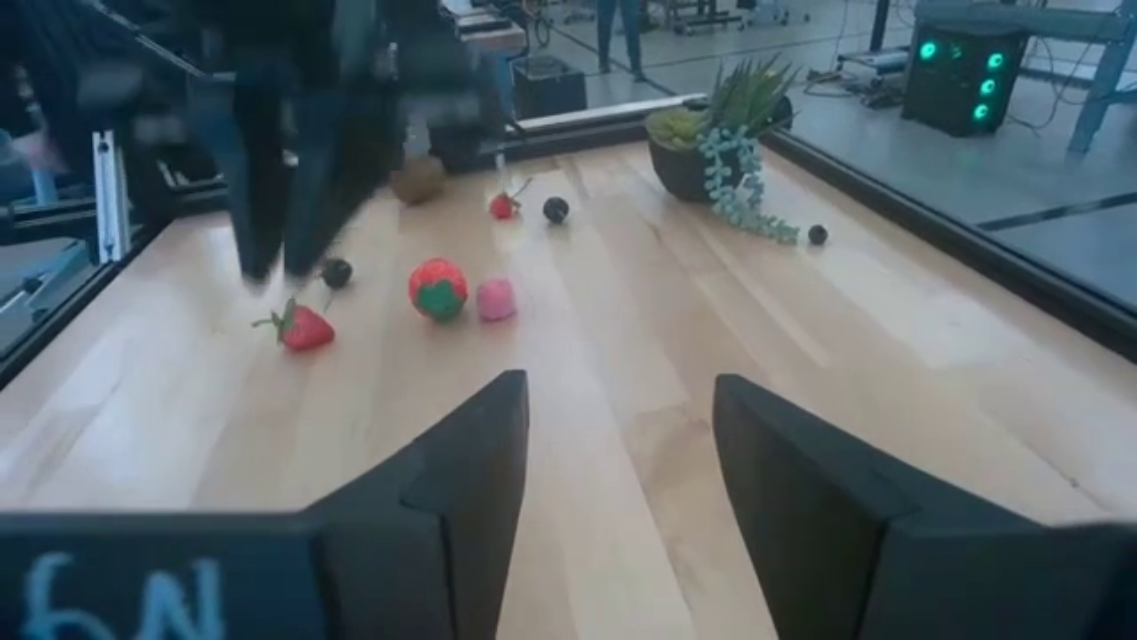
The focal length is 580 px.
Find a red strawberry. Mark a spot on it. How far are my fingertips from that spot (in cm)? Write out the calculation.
Where the fingertips would meet: at (622, 415), depth: about 10.9 cm
Red strawberry: at (306, 331), depth: about 40.4 cm
Forward = object depth - fingertip depth = 40.4 - 10.9 = 29.5 cm
Right of the fingertips: about -19.2 cm
Down from the fingertips: about -0.8 cm
Straight-line distance = sqrt(forward^2 + right^2 + down^2) = sqrt(29.5^2 + (-19.2)^2 + (-0.8)^2) = 35.2 cm
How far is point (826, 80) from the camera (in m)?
3.484
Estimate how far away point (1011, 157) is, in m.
2.443
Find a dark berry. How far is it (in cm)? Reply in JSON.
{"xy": [555, 207], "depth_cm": 54.0}
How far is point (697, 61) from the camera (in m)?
3.547
